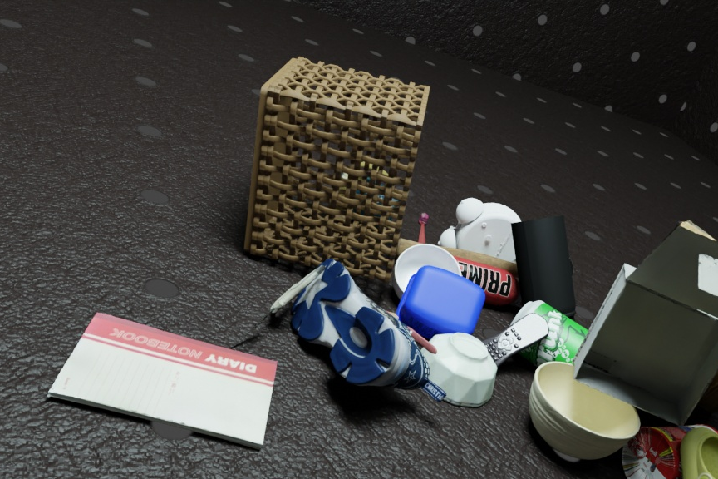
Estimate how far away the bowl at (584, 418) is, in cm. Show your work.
Edge pixels: (536, 369), (634, 436)
True size parallel to the image plane ≈ 15.7 cm
Size in the image = √((634 - 536)² + (436 - 369)²) = 119 px
Focal length ≈ 760 px
Depth = focal length · true size / size in the image = 760 · 15.7 / 119 = 100.3 cm
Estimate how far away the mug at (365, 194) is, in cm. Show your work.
Edge pixels: (330, 175), (406, 196)
True size parallel to the image plane ≈ 13.6 cm
Size in the image = √((406 - 330)² + (196 - 175)²) = 79 px
Depth = focal length · true size / size in the image = 760 · 13.6 / 79 = 130.8 cm
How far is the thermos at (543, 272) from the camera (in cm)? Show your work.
Edge pixels: (557, 215), (568, 317)
True size parallel to the image plane ≈ 16.5 cm
Size in the image = √((568 - 557)² + (317 - 215)²) = 103 px
Depth = focal length · true size / size in the image = 760 · 16.5 / 103 = 121.7 cm
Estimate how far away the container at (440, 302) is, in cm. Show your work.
Edge pixels: (404, 291), (477, 321)
True size parallel to the image plane ≈ 11.5 cm
Size in the image = √((477 - 404)² + (321 - 291)²) = 79 px
Depth = focal length · true size / size in the image = 760 · 11.5 / 79 = 110.6 cm
